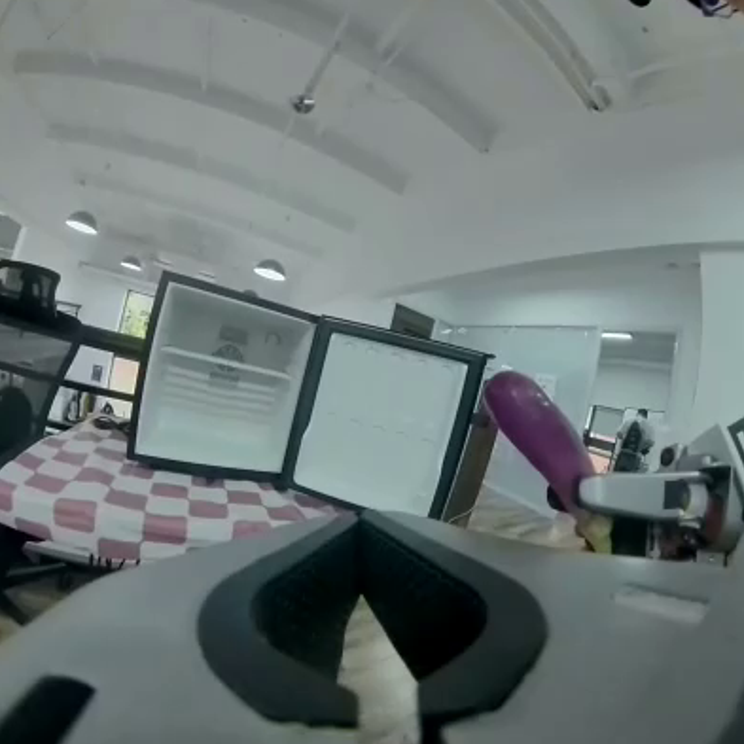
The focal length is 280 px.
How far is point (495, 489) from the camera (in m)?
3.349
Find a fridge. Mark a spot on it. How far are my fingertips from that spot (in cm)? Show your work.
Where the fingertips would meet: at (368, 509), depth ~ 11.0 cm
Fridge: at (345, 411), depth ~ 69.9 cm
Ahead = object depth - fingertip depth = 69.9 - 11.0 = 58.9 cm
Right of the fingertips ~ -1.5 cm
Down from the fingertips ~ 3.1 cm
Total distance = sqrt(ahead**2 + right**2 + down**2) = sqrt(58.9**2 + (-1.5)**2 + 3.1**2) = 59.0 cm
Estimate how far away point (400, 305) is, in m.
4.175
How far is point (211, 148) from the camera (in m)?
2.992
